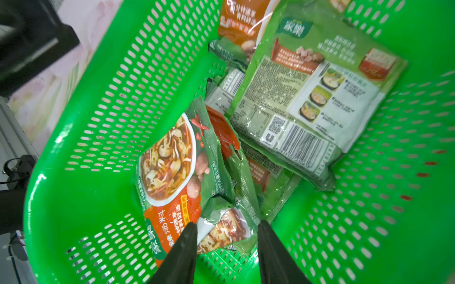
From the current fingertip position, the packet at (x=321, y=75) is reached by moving 9.0 cm to the right, 7.1 cm up and 9.8 cm forward.
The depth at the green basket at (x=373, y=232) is 9.2 cm.
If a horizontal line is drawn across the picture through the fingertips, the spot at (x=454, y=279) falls below it.
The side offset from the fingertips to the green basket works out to 8.6 cm to the right.
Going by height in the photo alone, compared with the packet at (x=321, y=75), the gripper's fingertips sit lower.
